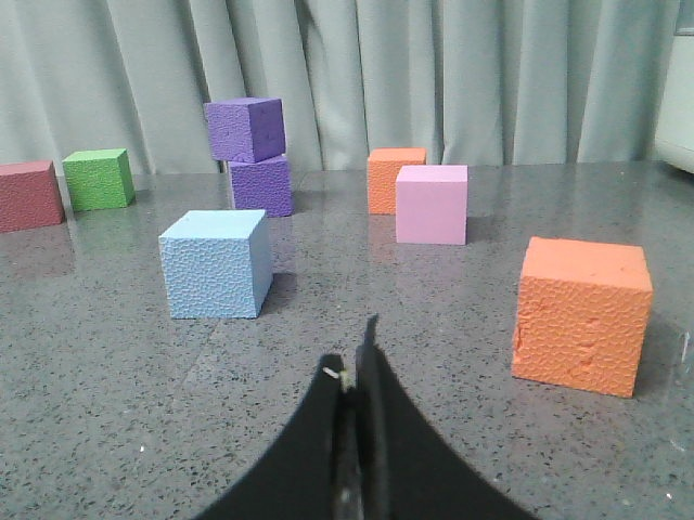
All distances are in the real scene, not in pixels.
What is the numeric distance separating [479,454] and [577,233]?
31.5 centimetres

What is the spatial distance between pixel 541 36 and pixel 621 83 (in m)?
0.126

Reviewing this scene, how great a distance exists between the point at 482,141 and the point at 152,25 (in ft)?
1.543

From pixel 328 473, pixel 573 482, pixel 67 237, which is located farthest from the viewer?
pixel 67 237

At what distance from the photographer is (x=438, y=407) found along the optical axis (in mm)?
268

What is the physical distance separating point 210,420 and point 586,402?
18.6cm

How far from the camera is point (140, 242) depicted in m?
0.519

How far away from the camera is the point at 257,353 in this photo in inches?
12.75

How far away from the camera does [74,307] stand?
0.393 m

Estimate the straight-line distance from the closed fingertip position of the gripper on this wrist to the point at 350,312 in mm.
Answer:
251

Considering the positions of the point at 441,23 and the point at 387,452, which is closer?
the point at 387,452

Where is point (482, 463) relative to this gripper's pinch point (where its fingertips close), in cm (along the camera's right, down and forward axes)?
(5.7, 6.2, 11.7)

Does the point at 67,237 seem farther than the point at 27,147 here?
No

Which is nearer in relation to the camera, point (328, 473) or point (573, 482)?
point (328, 473)

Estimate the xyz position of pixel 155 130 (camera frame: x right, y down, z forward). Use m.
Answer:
(-0.270, -0.168, 0.771)

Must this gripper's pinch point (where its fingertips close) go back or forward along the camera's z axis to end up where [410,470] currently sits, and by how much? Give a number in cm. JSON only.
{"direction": "back", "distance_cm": 4.6}

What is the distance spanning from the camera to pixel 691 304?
14.01 inches

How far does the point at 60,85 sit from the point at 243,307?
0.583 metres

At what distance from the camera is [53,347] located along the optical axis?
341 millimetres

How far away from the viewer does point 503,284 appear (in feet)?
1.306

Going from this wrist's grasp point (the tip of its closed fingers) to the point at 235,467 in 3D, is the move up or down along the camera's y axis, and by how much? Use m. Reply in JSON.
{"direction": "down", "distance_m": 0.065}

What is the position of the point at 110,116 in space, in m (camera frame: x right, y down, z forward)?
(-0.337, -0.189, 0.777)

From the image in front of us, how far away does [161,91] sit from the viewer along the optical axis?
0.747 metres

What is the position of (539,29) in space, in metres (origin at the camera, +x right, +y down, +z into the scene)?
(0.249, -0.276, 0.683)

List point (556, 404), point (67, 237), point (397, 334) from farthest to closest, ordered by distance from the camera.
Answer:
1. point (67, 237)
2. point (397, 334)
3. point (556, 404)

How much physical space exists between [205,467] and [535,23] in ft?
2.158

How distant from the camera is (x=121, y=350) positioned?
334 mm
